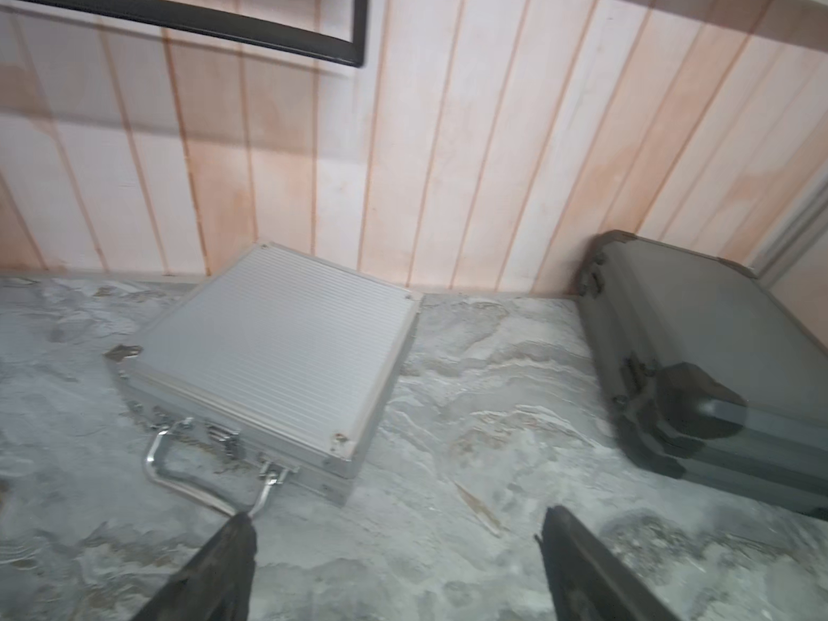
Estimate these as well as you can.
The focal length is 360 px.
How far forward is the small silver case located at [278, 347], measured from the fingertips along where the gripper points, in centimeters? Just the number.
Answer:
20.1
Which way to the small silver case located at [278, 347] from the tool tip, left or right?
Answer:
left
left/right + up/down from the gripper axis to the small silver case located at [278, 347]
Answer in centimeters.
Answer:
left: 10.3 and down: 6.9
